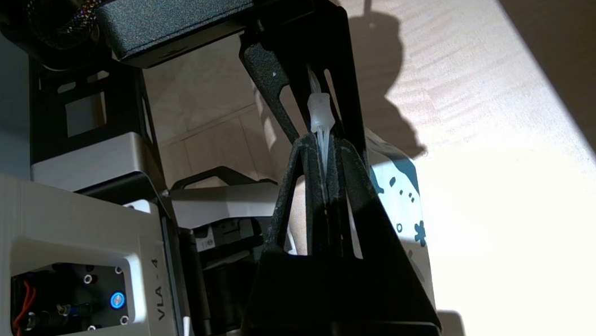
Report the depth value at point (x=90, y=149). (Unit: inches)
roughly 17.5 in

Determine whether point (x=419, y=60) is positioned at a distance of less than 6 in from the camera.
no

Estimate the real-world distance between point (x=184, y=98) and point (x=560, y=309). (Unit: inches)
roughly 50.9 in

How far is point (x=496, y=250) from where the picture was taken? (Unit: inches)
roughly 8.9 in

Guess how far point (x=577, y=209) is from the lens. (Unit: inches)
roughly 8.8 in

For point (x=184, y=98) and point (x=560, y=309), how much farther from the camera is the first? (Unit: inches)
roughly 43.9 in

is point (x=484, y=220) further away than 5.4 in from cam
yes

